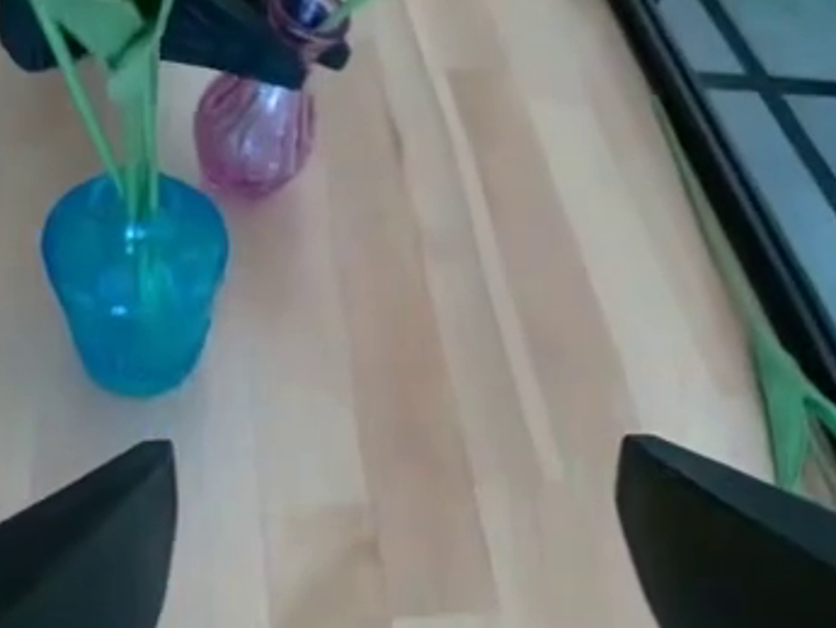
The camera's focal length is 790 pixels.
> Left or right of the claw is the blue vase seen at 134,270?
left
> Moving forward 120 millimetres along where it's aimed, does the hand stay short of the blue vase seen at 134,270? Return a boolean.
True
